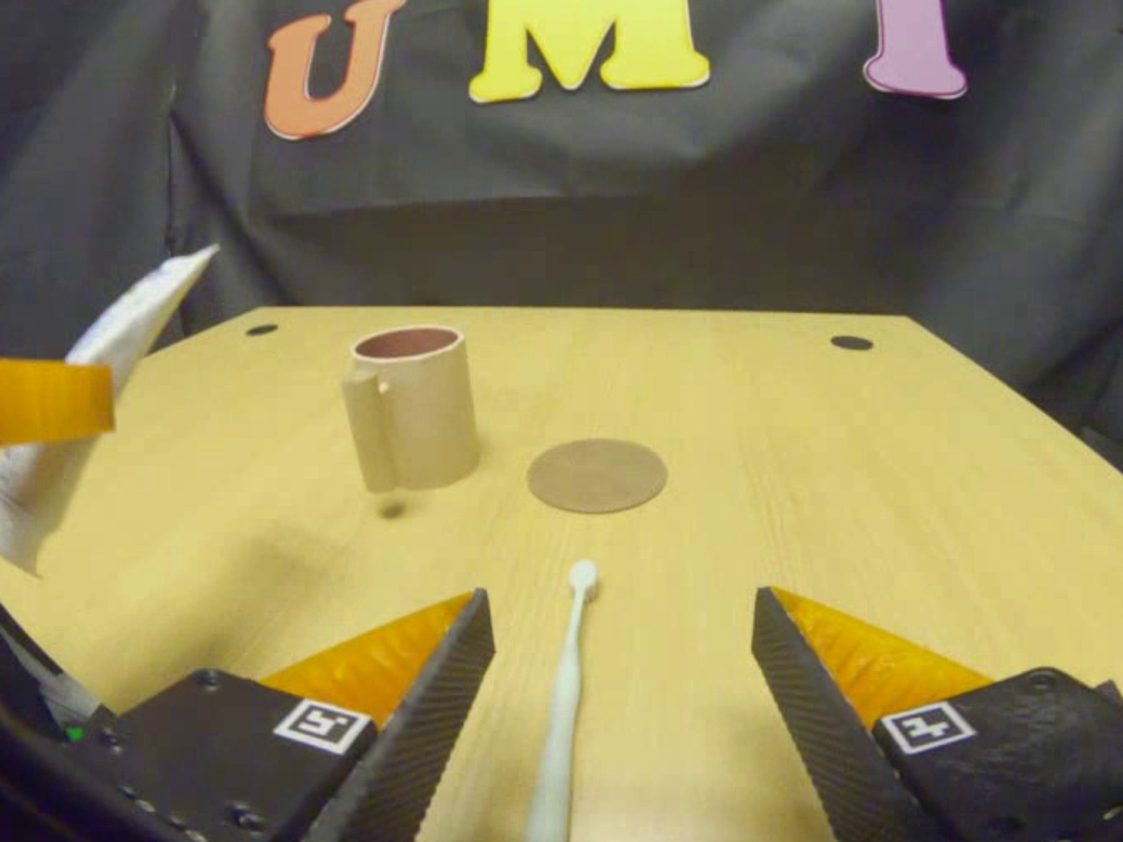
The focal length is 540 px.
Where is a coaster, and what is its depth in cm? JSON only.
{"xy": [596, 476], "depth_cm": 34.2}
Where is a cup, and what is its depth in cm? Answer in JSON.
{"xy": [414, 407], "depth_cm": 30.9}
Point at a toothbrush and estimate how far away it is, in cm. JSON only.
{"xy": [563, 715], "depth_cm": 15.7}
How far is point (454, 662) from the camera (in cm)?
10.6
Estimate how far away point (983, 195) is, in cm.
59.9
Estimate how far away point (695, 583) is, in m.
0.241
